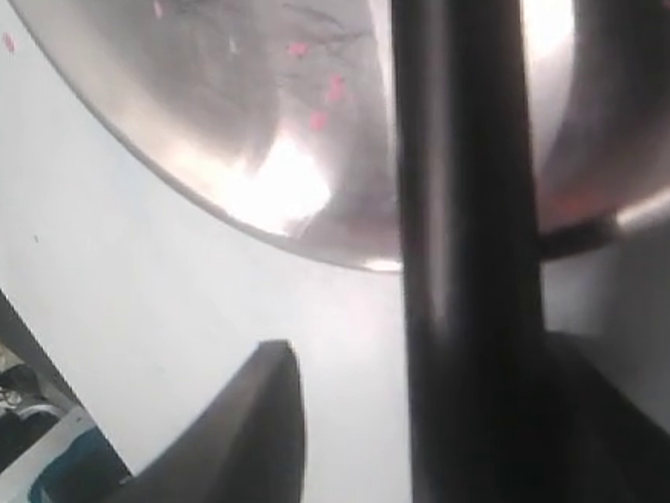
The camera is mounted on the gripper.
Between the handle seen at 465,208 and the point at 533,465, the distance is 33 mm.
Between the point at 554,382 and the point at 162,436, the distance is 195 mm.
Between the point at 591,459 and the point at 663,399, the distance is 39 mm.
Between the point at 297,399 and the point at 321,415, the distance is 76 mm.
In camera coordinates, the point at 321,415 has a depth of 187 mm.
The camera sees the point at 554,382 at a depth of 100 mm.
